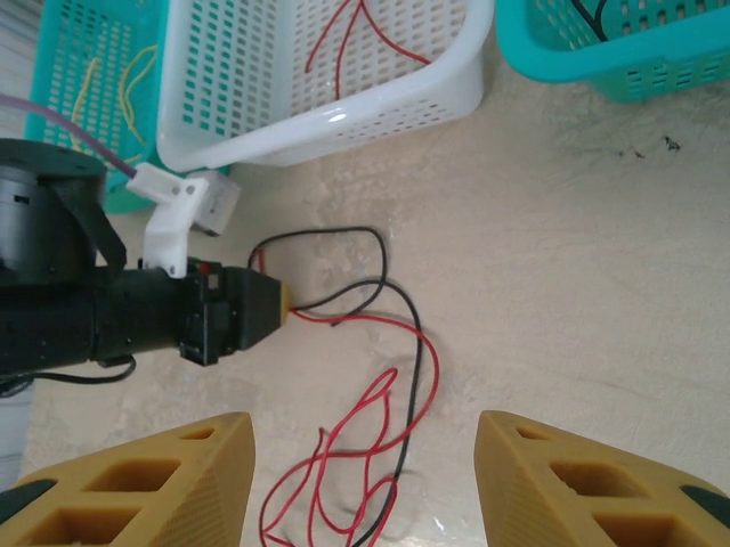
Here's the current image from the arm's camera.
What's the sideways direction that gets the gripper clear of the teal basket at x=667, y=46?
left
If the robot picked up the white basket at x=242, y=101, which horizontal direction would it need to carry it to reach the teal basket at x=667, y=46?
right
The white basket at x=242, y=101 is the goal; which way does the teal basket at x=667, y=46 move relative to the camera: farther or closer?
farther
